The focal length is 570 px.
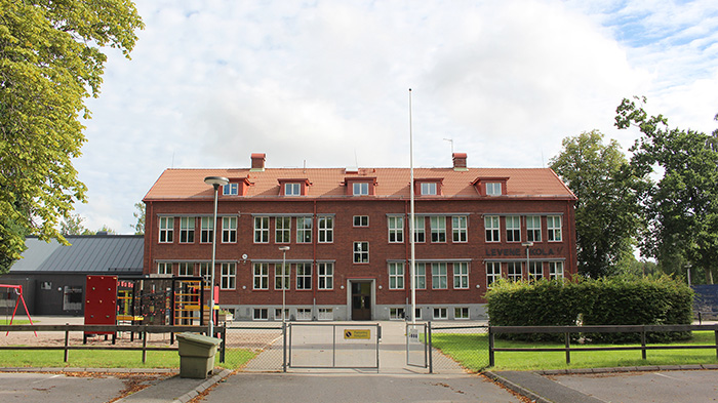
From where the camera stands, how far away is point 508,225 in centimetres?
4241

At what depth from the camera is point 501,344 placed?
67.7 ft

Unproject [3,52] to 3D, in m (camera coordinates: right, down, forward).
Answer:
(-10.01, -4.19, 15.95)

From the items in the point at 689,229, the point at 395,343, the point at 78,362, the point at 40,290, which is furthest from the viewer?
the point at 40,290

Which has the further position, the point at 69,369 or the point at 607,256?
the point at 607,256

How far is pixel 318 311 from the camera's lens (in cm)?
4100

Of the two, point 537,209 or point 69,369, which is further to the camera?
point 537,209

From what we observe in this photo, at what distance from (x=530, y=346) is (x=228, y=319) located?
23.0 metres

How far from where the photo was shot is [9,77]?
15.9 metres

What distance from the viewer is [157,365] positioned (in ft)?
45.4

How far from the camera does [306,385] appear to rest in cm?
1212

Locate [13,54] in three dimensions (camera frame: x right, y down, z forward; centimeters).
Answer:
(-973, -414, 1596)

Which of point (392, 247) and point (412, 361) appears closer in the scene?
point (412, 361)

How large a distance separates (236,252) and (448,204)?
53.0ft

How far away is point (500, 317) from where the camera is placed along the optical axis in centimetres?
2298

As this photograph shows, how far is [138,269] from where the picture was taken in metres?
47.2

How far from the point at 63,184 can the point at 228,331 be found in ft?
48.9

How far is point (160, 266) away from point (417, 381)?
109 feet

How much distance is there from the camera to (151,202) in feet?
139

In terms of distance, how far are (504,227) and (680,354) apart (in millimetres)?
26042

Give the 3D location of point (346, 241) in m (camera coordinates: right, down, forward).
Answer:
(-0.95, 2.96, 41.88)

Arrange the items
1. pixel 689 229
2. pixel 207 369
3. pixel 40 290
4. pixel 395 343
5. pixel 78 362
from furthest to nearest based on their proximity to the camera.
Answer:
pixel 40 290
pixel 689 229
pixel 395 343
pixel 78 362
pixel 207 369

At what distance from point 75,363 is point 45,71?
797cm
